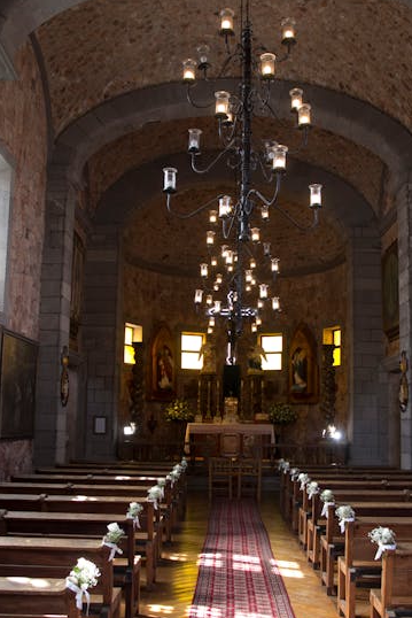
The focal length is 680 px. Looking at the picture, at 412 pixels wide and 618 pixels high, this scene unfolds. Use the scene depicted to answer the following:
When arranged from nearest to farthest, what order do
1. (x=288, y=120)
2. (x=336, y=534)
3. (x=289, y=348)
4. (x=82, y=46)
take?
(x=336, y=534), (x=82, y=46), (x=288, y=120), (x=289, y=348)

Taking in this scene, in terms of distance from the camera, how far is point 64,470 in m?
11.3

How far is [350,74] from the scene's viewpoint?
1307cm

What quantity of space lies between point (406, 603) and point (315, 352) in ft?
54.0

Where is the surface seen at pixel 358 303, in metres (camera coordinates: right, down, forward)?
(3.97, -0.13, 17.63)

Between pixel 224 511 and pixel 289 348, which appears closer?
pixel 224 511

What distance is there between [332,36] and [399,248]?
4.27 meters

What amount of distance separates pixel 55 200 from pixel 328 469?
23.9 ft

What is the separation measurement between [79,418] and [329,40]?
10146mm

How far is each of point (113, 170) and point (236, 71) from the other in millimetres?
4859

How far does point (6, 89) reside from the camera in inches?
412

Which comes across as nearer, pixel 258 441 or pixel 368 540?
pixel 368 540

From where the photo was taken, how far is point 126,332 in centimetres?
2049

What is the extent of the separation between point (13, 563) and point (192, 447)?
14.7m

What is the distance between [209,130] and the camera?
1754cm

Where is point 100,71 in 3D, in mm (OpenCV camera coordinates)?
(-1980, -4435, 12965)

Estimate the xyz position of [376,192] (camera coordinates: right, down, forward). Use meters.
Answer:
(4.35, -2.95, 17.37)

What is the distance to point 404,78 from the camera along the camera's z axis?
12623mm

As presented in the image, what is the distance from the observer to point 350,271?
1786cm

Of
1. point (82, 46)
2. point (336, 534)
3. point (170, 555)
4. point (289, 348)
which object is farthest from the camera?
point (289, 348)

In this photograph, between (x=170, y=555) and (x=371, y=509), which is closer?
(x=371, y=509)

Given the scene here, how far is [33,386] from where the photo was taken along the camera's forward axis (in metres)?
12.0

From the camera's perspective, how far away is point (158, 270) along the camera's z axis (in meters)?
21.8
